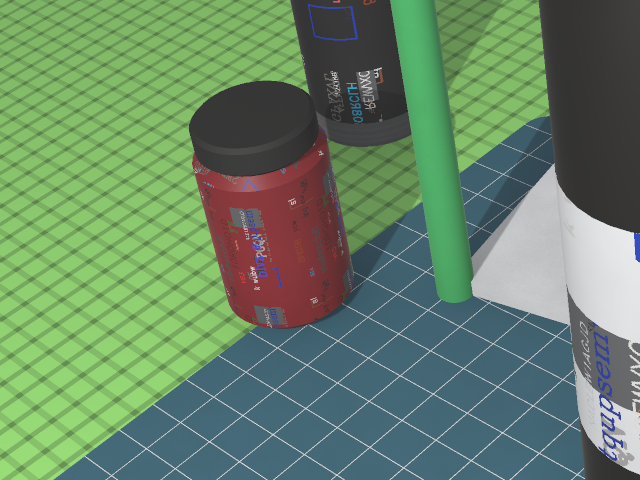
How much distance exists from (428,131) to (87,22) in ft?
1.295

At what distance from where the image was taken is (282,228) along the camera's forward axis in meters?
0.720

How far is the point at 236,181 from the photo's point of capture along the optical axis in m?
0.709

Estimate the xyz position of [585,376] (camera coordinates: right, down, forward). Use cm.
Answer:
(9.7, 5.0, 59.9)

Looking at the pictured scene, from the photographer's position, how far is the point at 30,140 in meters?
0.932

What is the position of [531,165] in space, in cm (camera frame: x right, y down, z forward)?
(10.8, -3.8, 83.1)

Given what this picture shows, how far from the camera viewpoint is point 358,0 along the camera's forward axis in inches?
32.13

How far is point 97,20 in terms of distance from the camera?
103.0 cm

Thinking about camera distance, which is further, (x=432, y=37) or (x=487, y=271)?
(x=487, y=271)

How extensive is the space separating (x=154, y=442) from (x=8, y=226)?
0.202m

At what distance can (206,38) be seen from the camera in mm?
990

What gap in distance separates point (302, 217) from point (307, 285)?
37 mm

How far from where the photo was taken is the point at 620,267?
0.544 meters

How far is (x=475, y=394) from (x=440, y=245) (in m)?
0.072

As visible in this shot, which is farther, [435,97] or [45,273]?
[45,273]

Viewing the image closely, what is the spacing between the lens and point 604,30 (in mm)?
488

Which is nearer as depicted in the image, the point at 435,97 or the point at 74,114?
the point at 435,97
